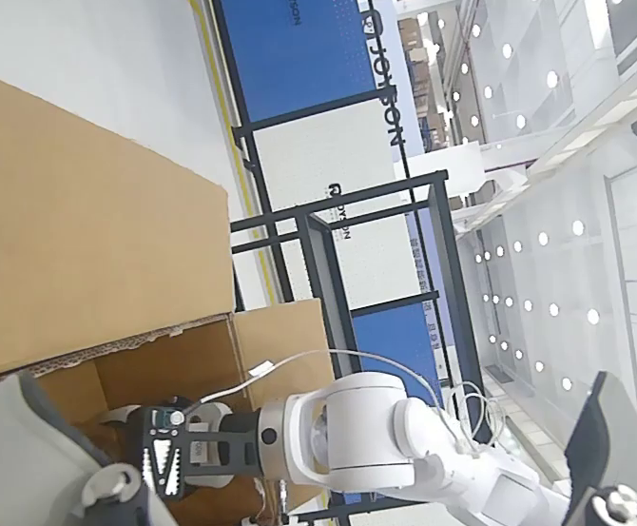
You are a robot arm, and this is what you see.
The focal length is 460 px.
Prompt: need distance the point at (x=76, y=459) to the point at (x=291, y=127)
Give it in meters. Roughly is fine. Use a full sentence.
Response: As the crow flies, the point at (x=76, y=459) to the point at (x=291, y=127) is 3.33 m.

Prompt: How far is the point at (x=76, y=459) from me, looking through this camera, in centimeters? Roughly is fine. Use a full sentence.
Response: Relative to the camera, the point at (x=76, y=459) sits at a depth of 9 cm.

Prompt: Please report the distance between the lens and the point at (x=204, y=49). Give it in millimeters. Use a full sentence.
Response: The camera sees the point at (x=204, y=49) at a depth of 3196 mm.

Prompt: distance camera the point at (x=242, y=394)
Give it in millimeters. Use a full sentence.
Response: The distance between the lens and the point at (x=242, y=394) is 461 mm.

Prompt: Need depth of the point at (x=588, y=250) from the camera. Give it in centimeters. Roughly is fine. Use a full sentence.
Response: The point at (x=588, y=250) has a depth from the camera of 537 cm.

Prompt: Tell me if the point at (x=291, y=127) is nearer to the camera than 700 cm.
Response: Yep.

